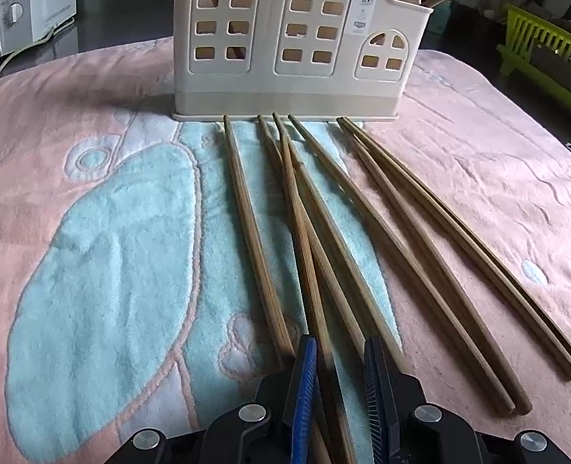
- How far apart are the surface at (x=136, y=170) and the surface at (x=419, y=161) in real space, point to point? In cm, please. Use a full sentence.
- The vector from the surface at (x=136, y=170) to the surface at (x=419, y=161) has a length of 19.4 centimetres.
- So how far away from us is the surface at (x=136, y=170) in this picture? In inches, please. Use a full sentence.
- The surface at (x=136, y=170) sits 8.0 inches from the camera.
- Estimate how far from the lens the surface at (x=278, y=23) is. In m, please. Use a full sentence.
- Measured from the camera, the surface at (x=278, y=23) is 0.206 metres away.
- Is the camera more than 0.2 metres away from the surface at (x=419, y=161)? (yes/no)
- Yes.
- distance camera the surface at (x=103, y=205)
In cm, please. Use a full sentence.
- The surface at (x=103, y=205) appears at a camera distance of 17.8 centimetres.
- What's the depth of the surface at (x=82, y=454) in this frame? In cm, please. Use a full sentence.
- In camera coordinates, the surface at (x=82, y=454) has a depth of 9.3 centimetres.
